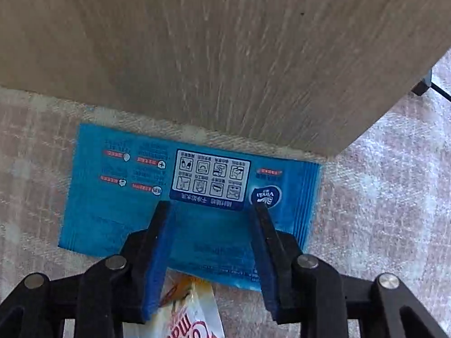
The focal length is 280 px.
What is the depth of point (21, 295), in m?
0.060
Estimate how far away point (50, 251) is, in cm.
12.6
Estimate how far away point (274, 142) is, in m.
0.132
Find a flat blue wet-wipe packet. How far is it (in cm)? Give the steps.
Location: (128, 198)
Opposite edges: (178, 270), (201, 145)
Apparent size = √((201 − 178)² + (270 − 145)²) = 127 px
Real size ≈ 5.9 cm
Distance = focal length × real size ÷ apparent size = 280 × 5.9 ÷ 127 = 13.0 cm
